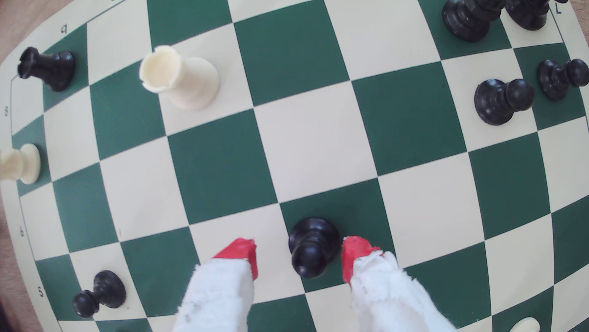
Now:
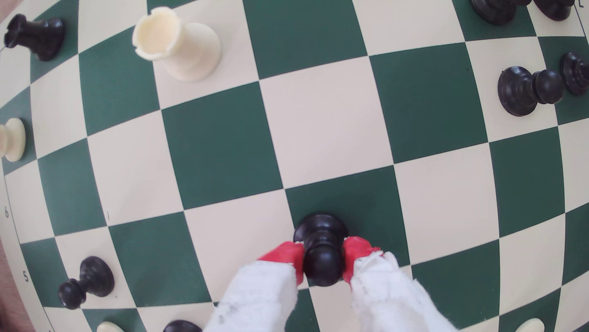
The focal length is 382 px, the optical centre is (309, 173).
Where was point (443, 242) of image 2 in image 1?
[429, 247]
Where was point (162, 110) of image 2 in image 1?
[168, 136]
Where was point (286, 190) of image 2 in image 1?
[281, 204]
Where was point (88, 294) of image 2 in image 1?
[101, 305]
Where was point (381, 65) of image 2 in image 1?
[363, 88]
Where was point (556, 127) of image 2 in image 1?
[535, 133]
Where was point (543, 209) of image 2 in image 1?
[527, 212]
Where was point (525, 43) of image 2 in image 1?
[500, 56]
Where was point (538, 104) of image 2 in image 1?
[515, 112]
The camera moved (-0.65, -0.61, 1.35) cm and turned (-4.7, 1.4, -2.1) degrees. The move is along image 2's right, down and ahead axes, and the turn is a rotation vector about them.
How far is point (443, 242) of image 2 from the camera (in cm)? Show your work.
Same point in image 1: (429, 247)
Lens distortion: too large to triangulate
Depth by eye ≈ 12.9 cm
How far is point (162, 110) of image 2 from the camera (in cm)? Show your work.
Same point in image 1: (168, 136)
Lens distortion: too large to triangulate
Depth by eye ≈ 12.6 cm
